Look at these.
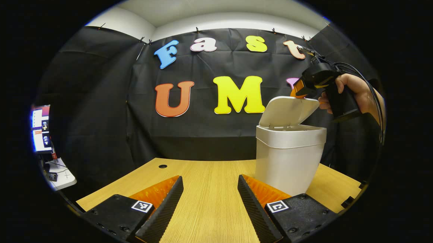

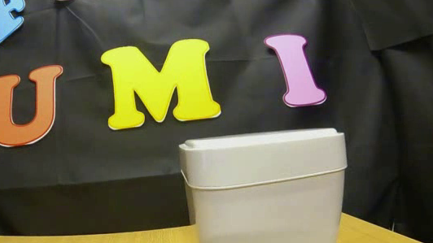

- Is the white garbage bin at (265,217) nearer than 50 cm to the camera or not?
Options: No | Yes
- Yes
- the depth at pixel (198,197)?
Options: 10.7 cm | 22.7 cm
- 22.7 cm
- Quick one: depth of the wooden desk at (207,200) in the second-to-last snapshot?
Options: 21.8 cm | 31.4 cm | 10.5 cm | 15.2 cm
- 31.4 cm
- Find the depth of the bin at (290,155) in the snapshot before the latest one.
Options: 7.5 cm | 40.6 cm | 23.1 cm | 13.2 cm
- 23.1 cm
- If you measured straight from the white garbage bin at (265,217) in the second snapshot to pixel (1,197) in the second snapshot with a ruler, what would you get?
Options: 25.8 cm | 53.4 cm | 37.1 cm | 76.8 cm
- 76.8 cm
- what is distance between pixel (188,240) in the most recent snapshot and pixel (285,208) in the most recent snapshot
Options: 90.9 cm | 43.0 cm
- 43.0 cm
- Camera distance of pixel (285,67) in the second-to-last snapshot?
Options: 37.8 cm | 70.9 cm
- 70.9 cm
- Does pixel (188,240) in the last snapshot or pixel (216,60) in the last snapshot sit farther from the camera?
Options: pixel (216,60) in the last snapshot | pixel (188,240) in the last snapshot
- pixel (216,60) in the last snapshot
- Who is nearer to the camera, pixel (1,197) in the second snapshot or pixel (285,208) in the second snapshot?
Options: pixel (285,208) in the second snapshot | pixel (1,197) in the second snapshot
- pixel (285,208) in the second snapshot
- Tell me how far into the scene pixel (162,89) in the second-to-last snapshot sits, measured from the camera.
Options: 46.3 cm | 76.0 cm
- 76.0 cm
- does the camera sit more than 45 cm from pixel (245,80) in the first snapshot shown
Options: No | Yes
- Yes
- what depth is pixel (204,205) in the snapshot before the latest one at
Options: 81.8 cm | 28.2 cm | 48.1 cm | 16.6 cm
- 28.2 cm
